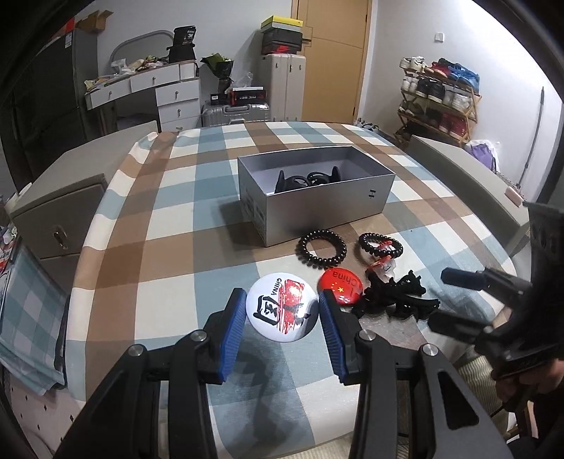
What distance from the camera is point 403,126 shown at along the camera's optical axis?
1.503 meters

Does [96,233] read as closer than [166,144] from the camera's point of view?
Yes

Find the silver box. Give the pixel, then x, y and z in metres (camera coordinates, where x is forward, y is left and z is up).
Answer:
(317, 197), at (0.214, -0.035, 0.044)

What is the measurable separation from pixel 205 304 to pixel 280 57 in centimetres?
175.5

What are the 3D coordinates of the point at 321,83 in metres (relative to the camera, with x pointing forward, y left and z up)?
(1.853, -0.415, 1.689)

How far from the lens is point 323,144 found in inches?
18.68

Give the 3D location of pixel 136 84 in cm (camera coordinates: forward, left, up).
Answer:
(99.3, 106.6, 114.3)

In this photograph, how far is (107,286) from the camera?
17.6cm

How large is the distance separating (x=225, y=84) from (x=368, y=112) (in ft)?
5.397

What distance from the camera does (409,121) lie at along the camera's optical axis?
144.6 centimetres

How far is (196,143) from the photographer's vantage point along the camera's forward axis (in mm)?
451

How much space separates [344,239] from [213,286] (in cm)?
15.5

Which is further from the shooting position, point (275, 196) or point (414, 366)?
point (275, 196)

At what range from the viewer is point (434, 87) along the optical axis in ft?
3.091

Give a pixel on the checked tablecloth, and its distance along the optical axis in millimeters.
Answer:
(165, 226), 248 millimeters

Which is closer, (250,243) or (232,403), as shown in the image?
(232,403)

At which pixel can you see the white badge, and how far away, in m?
(282, 308), 0.115 m

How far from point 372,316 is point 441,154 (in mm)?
530

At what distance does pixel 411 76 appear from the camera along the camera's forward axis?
111.8 cm

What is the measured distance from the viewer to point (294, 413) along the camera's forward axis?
4.68 inches
